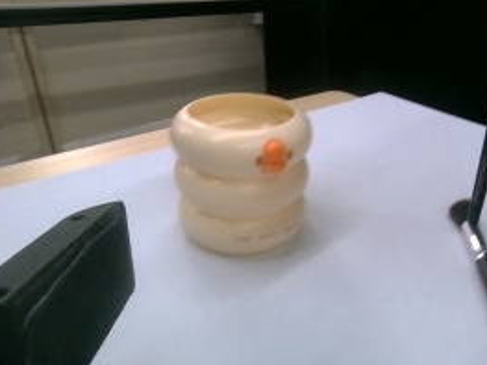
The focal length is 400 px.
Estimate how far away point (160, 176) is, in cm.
40.2
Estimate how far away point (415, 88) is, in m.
1.21
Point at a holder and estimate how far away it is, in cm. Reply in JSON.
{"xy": [241, 169], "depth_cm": 25.8}
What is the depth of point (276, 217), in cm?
29.1
